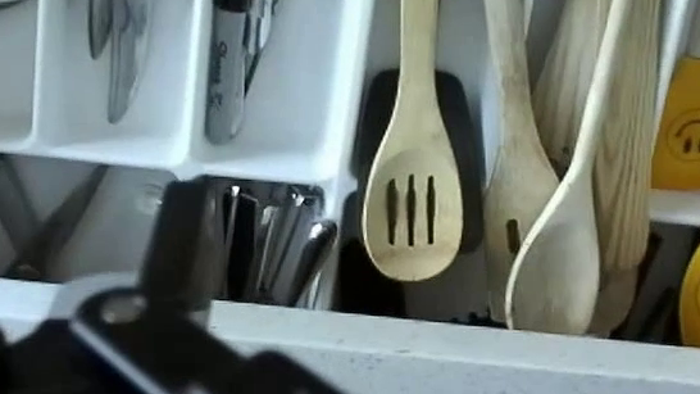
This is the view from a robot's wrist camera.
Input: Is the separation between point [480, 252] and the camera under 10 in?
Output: nope
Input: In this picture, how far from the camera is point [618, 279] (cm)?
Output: 60.7 cm
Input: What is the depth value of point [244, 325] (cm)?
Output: 50.3 cm
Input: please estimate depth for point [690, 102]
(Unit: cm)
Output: 61.3 cm
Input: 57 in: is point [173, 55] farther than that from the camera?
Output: nope
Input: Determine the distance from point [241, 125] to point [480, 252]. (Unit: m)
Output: 0.172 m
